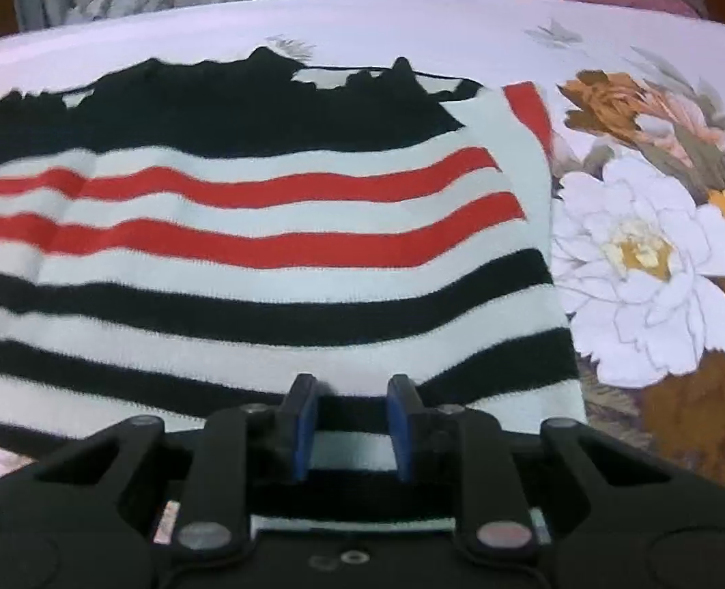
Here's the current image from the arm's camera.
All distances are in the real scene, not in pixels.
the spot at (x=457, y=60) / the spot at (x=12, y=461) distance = 35.7 centimetres
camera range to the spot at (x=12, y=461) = 14.1 centimetres
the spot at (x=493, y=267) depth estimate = 18.1 centimetres
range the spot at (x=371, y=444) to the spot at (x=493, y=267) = 7.9 centimetres
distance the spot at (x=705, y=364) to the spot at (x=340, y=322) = 14.6 centimetres
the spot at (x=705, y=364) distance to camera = 16.7 centimetres
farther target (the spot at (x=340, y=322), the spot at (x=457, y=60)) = the spot at (x=457, y=60)
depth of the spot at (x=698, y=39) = 38.0 centimetres
